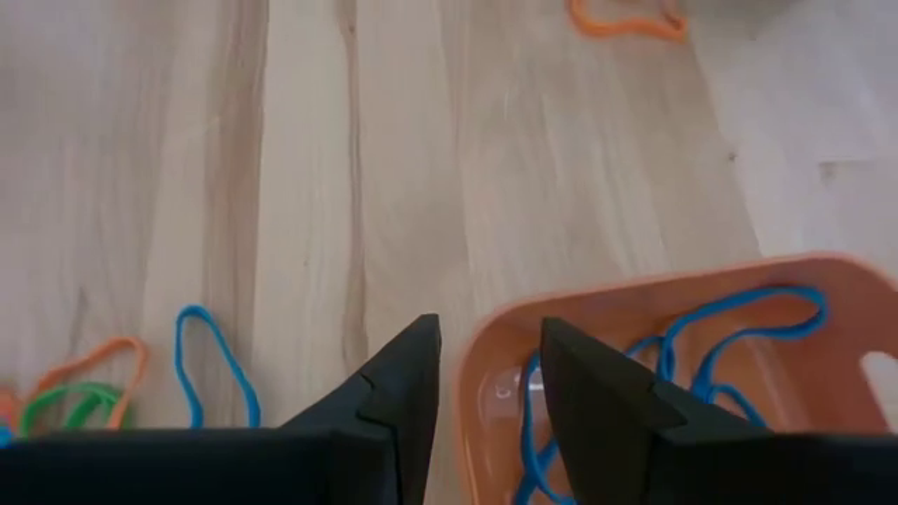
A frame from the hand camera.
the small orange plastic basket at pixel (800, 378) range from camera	18 centimetres
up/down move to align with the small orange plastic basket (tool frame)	Down by 6 centimetres
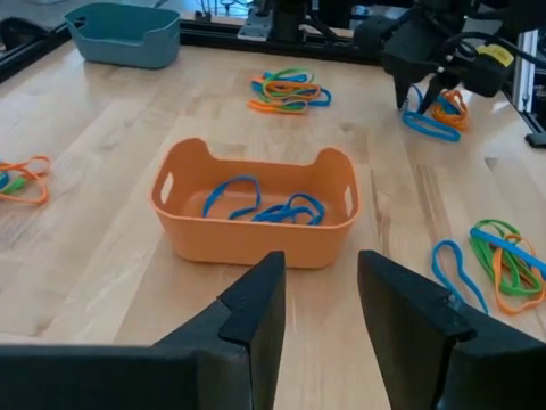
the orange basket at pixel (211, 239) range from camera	26 centimetres
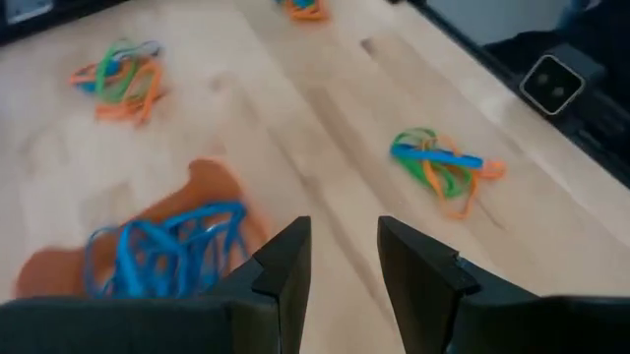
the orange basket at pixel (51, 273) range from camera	22 centimetres
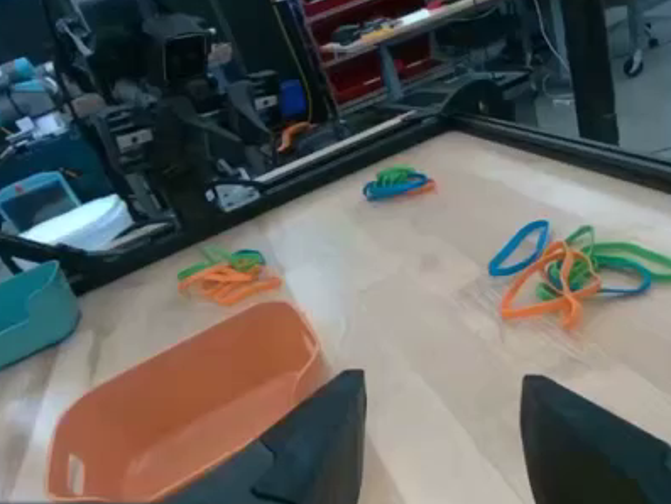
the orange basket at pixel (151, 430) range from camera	36 centimetres
